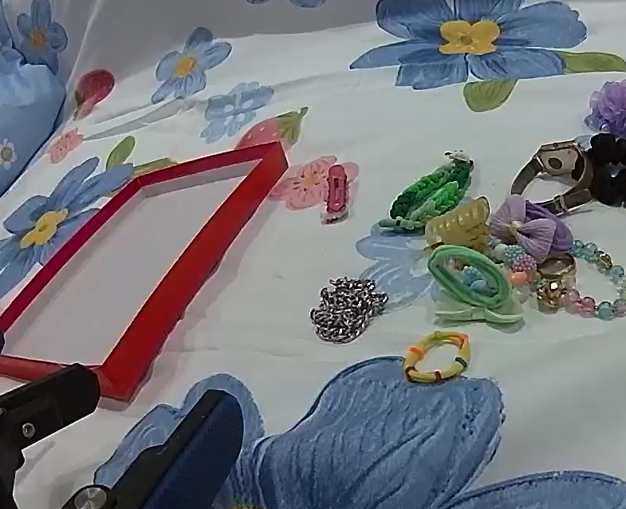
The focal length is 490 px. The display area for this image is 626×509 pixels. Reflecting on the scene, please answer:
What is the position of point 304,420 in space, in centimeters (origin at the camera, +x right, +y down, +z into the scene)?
(-0.7, 7.7, 22.1)

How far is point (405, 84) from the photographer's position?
503 mm

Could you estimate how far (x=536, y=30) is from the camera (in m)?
0.507

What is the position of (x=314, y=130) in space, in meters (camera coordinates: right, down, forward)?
(-0.001, -0.127, 0.499)

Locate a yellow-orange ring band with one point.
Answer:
(437,357)

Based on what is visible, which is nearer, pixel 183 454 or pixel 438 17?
pixel 183 454

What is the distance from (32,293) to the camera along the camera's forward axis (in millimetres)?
429

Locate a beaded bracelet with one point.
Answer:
[600, 284]

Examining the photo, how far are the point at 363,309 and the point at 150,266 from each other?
220 millimetres

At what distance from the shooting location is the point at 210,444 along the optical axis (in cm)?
10.2

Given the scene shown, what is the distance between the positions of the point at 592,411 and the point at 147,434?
8.70 inches

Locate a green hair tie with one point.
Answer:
(471, 284)

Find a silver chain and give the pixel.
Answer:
[348,309]

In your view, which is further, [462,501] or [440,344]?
[440,344]

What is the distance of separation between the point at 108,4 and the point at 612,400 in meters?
0.893

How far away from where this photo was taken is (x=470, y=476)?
16.3 cm

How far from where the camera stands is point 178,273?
0.335 m

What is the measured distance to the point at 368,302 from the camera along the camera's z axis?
0.285 metres

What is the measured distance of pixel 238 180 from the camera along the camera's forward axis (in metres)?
0.501

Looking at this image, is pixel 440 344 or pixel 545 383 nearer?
pixel 545 383

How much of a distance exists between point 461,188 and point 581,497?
234 mm
